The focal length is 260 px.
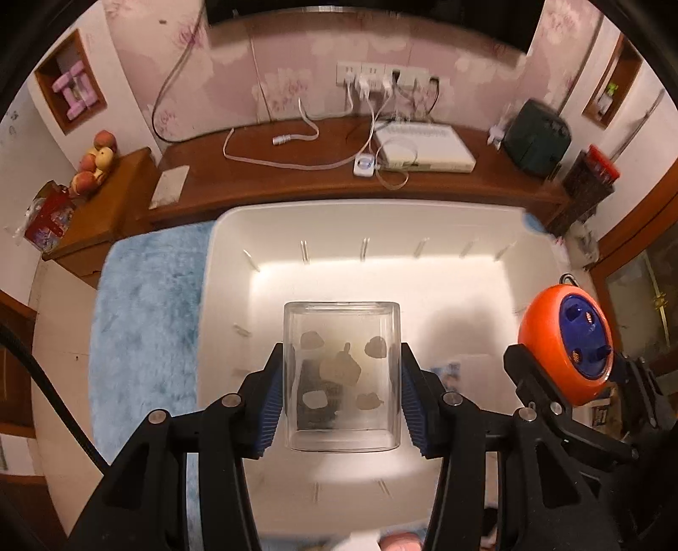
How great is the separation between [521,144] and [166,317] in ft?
4.01

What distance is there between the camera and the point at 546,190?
78.8cm

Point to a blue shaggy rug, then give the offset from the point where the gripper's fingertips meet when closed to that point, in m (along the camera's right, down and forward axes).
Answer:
[143, 322], offset (-0.223, 0.010, 0.103)

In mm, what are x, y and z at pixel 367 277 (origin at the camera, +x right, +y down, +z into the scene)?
(28, -6, 263)

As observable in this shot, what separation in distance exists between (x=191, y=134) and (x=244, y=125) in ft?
0.75

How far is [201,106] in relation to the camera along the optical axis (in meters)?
0.69

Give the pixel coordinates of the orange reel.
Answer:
(566, 344)

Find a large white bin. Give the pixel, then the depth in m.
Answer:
(365, 221), 0.217 m

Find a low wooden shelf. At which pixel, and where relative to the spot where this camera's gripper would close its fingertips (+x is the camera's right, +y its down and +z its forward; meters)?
(297, 177), offset (-0.122, -0.342, 0.578)

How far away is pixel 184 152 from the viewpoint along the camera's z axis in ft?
2.56

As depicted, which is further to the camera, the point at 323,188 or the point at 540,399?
the point at 323,188

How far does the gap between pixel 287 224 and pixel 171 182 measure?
0.80 metres

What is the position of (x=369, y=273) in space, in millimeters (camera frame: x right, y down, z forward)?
(30, -10, 265)

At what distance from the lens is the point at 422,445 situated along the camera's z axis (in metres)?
0.07

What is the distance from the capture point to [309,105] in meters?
0.79

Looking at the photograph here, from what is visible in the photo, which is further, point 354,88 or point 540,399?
point 354,88

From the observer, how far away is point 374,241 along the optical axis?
24.4 cm

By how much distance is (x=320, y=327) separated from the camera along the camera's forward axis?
0.370 ft

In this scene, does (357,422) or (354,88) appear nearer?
(357,422)

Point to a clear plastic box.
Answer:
(341, 372)

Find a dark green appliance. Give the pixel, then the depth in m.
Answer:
[536,138], 0.670 m

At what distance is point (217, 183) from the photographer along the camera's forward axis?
27.72 inches

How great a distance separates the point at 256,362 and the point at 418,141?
823 millimetres
